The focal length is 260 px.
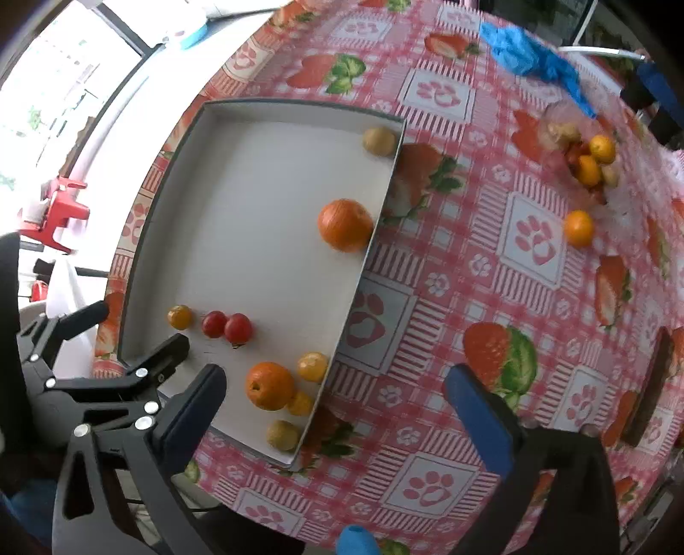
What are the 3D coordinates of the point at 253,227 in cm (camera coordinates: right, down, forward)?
(-7.4, -5.7, 22.3)

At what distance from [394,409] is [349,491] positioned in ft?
0.327

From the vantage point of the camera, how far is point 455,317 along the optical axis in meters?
0.196

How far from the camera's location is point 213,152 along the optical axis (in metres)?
0.237

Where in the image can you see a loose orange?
[578,229]

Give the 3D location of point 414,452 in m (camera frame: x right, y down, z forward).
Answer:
(0.069, 0.142, 0.192)

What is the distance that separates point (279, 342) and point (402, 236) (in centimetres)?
13.4

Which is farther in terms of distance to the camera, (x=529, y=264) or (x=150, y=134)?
(x=150, y=134)

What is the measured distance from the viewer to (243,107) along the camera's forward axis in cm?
20.8

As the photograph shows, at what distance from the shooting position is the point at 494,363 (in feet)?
0.614

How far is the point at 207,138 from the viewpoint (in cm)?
23.6

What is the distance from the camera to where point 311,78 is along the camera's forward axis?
0.765ft

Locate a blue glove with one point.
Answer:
(526, 46)

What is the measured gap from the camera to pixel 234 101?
202mm

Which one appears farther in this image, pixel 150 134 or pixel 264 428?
pixel 150 134

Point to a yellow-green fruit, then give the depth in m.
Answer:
(378, 140), 0.192 m

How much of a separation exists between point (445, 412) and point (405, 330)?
0.081 meters

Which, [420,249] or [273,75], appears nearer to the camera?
[420,249]

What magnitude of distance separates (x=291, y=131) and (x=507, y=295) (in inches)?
9.92

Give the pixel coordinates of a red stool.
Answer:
[60,205]

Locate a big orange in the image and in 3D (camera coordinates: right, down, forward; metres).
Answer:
(345, 224), at (0.006, -0.047, 0.180)

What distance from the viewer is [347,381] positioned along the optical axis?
206mm
